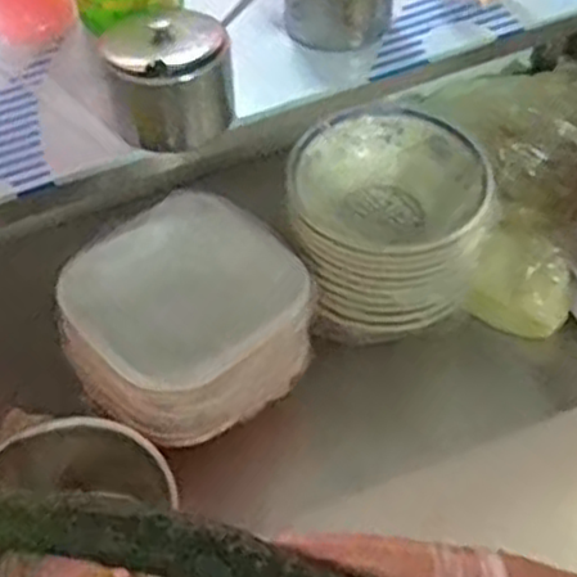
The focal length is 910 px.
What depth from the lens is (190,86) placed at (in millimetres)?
576

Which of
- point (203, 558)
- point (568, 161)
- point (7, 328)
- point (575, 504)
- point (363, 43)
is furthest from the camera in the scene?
point (7, 328)

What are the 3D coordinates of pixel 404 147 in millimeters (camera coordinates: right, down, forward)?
(107, -131, 831)

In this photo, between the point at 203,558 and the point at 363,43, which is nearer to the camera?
the point at 203,558

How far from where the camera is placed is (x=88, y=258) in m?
0.766

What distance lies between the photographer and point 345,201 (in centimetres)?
80.1

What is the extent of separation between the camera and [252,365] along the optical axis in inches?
28.53

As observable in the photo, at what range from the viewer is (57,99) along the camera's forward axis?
643mm

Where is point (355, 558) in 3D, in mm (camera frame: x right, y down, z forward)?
(28, 112, 389)

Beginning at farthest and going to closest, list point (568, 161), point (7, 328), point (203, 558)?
point (7, 328), point (568, 161), point (203, 558)

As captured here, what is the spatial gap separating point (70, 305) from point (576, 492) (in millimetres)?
435

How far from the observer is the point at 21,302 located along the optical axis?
3.617ft

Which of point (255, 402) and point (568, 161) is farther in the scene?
point (568, 161)

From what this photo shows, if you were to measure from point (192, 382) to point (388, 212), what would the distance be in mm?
238

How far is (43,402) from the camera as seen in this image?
3.752 ft

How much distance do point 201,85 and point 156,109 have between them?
33 mm

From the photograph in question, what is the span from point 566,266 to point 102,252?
0.419 meters

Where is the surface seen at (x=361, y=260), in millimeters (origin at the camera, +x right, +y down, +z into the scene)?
(60, -23, 742)

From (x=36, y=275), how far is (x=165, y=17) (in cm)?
58.0

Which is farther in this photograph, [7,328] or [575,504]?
[7,328]

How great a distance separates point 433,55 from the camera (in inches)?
26.57

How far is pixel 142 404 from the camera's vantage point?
2.292ft

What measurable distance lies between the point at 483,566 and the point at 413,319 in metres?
0.405
